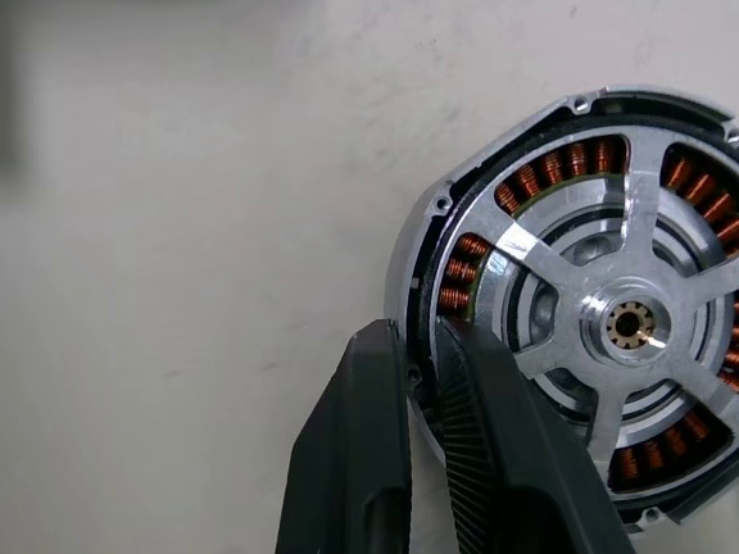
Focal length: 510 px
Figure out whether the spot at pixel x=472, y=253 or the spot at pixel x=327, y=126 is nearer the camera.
the spot at pixel x=472, y=253
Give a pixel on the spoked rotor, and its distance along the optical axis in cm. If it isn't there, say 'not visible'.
x=628, y=323, 9.8 cm
